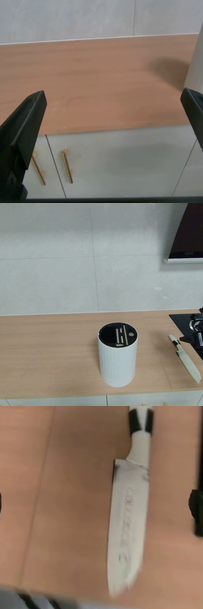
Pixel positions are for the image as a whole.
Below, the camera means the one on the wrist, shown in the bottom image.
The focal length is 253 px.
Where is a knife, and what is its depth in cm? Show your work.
Position in the image: (129, 518)
Endpoints: (112, 485), (149, 488)
Apparent span = sqrt((149 - 112)**2 + (488 - 485)**2) = 37 px
Actual span ~ 4.6 cm
Distance = focal length * actual span / apparent span = 253 * 4.6 / 37 = 31.5 cm
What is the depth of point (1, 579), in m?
0.318
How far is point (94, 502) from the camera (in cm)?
33.4
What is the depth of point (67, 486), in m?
0.343
